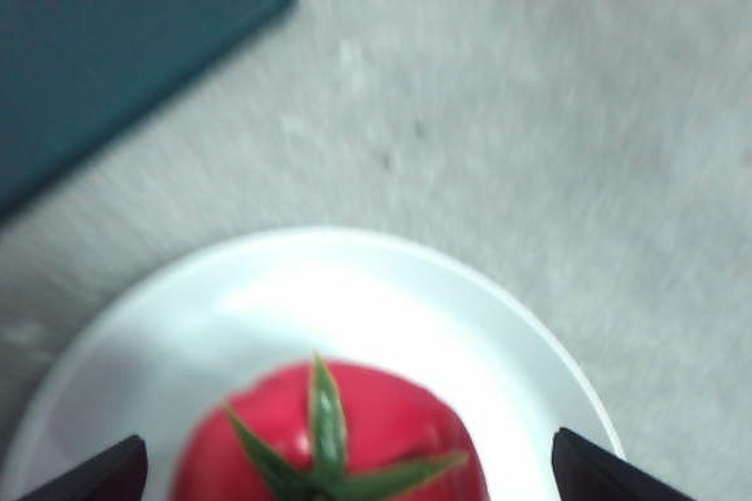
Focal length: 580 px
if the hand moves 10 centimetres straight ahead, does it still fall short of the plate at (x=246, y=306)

No.

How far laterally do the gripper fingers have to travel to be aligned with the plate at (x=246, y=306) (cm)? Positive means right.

-3.7

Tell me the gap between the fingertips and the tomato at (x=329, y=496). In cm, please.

1.1

